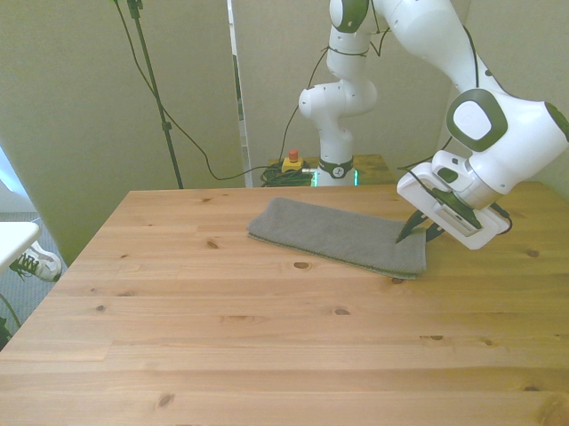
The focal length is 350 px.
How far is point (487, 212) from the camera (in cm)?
62.2
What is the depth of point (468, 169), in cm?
59.0
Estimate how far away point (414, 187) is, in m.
0.65
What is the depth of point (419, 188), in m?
0.65
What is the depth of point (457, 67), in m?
0.69
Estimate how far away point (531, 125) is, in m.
0.52
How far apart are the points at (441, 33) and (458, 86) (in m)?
0.12
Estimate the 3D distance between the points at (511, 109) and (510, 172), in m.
0.10
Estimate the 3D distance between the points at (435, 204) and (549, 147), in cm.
19.3
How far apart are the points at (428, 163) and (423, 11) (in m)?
0.28
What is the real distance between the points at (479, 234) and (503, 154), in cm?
16.7
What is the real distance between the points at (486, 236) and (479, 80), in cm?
30.1
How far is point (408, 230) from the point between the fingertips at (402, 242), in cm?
4.4
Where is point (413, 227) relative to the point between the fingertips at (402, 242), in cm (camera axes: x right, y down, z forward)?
0.9, -3.4, -4.1
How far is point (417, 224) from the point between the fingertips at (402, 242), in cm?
6.3
